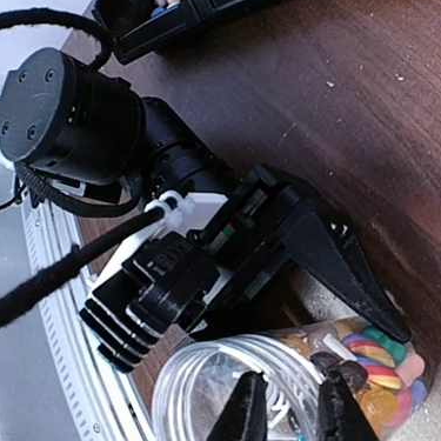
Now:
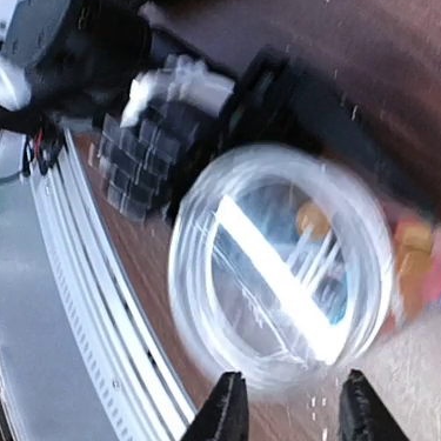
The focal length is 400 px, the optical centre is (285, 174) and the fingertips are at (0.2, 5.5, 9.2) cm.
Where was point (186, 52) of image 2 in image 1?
[182, 135]
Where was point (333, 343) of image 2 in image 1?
out of view
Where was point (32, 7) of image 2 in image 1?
[23, 86]
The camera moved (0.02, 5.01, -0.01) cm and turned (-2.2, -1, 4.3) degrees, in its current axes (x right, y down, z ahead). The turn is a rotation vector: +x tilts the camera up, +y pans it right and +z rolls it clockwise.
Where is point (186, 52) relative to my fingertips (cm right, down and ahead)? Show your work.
In image 1: (182, 135)
Lens distortion: too large to triangulate
Depth ≈ 22.2 cm
Right of the camera ≈ -5.8 cm
Down from the camera ≈ -7.2 cm
Offset = (right, down, depth) − fingertips = (-5.8, -7.2, 22.2) − (0.2, 5.5, 9.2) = (-6.0, -12.7, 13.0) cm
Between the fingers? no
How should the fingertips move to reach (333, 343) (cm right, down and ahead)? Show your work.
In image 1: out of view, so can't triangulate
Depth ≈ 9.0 cm
Right of the camera ≈ 1.2 cm
Down from the camera ≈ 4.1 cm
Offset = (right, down, depth) − fingertips = (1.2, 4.1, 9.0) − (0.2, 5.5, 9.2) = (1.0, -1.4, -0.2) cm
Between the fingers? maybe
